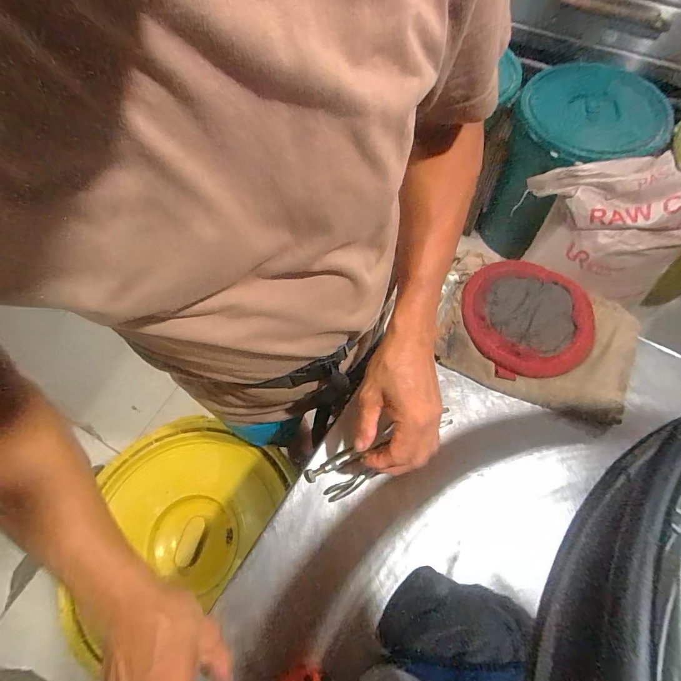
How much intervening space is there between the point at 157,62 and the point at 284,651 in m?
0.466

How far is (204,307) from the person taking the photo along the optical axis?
0.262m

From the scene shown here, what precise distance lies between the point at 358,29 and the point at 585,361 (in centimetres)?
46.7

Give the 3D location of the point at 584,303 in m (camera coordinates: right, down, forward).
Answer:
(0.335, -0.050, 0.503)

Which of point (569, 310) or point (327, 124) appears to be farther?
point (569, 310)

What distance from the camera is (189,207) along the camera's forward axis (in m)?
0.191

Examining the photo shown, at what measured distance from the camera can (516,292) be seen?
0.511m

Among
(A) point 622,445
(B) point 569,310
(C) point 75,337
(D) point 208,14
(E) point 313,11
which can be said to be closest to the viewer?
(D) point 208,14

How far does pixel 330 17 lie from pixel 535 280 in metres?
0.457

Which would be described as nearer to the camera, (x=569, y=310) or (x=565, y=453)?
(x=565, y=453)

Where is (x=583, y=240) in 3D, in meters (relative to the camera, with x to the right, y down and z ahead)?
(0.665, -0.273, 1.002)

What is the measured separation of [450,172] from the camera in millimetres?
354

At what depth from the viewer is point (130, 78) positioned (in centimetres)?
14.5

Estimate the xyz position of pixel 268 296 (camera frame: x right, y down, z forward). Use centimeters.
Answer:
(-5.5, -3.3, 27.7)

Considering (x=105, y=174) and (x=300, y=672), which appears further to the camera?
(x=300, y=672)

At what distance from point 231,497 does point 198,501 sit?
0.063m

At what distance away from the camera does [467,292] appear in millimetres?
524

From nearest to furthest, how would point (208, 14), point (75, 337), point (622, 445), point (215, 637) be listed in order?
point (208, 14) → point (215, 637) → point (622, 445) → point (75, 337)

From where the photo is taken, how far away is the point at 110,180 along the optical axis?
0.540 ft

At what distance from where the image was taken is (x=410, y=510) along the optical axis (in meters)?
0.417

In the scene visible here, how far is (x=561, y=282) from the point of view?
1.723 ft

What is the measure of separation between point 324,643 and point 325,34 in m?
0.474

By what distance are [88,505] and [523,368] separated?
0.481 metres
